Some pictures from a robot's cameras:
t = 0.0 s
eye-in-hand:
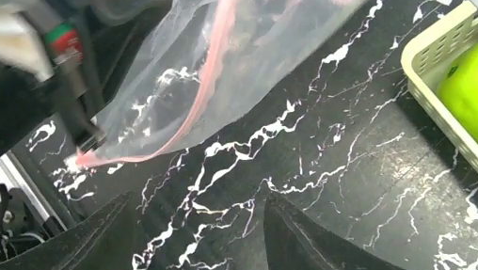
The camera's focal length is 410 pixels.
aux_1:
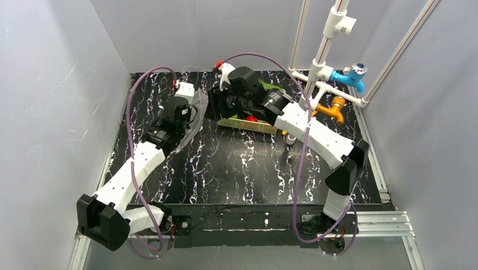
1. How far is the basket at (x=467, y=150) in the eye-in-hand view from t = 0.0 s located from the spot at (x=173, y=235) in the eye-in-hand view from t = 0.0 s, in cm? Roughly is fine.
30
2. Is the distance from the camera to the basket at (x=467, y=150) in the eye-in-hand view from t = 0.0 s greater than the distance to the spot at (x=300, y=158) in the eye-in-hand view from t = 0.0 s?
no
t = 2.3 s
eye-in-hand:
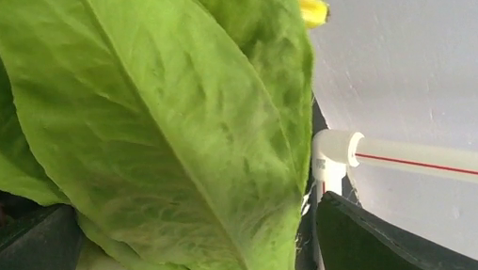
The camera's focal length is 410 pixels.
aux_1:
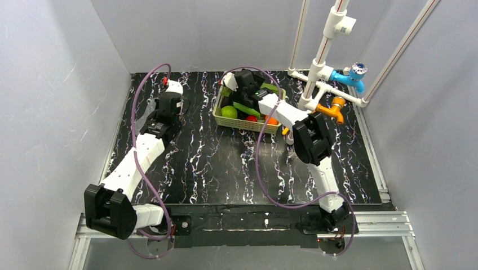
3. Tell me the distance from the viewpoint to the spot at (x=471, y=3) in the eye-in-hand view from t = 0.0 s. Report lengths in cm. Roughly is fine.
31
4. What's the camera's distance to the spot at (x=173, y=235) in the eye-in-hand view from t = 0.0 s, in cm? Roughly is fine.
45
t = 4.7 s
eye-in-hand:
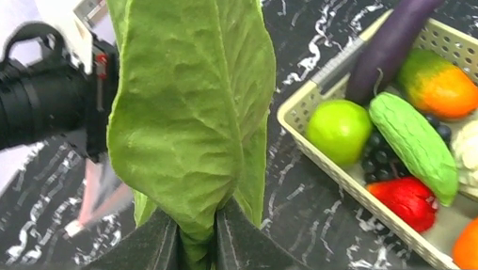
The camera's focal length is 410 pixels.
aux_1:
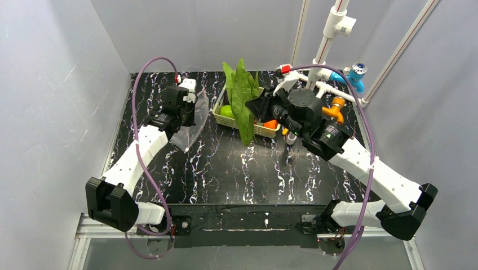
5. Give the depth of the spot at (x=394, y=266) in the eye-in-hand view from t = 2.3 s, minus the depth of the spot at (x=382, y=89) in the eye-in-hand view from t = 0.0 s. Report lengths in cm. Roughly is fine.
-32
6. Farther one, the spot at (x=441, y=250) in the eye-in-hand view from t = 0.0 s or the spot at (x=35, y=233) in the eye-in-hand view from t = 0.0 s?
spot at (x=35, y=233) in the eye-in-hand view from t = 0.0 s
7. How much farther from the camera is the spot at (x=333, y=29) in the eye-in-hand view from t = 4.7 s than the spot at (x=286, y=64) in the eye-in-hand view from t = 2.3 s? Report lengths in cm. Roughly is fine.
51
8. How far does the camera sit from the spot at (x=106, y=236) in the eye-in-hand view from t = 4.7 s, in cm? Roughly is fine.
58
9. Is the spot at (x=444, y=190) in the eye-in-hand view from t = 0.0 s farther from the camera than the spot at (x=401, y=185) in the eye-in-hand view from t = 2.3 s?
no
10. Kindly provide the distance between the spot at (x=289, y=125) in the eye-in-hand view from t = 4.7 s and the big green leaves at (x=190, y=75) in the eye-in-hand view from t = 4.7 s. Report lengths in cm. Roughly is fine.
43
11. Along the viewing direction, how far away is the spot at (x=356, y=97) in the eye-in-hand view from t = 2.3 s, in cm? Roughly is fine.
41
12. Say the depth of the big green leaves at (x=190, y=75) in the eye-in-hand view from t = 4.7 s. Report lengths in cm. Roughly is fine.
9
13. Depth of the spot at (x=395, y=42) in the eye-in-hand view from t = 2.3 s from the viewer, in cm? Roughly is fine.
34
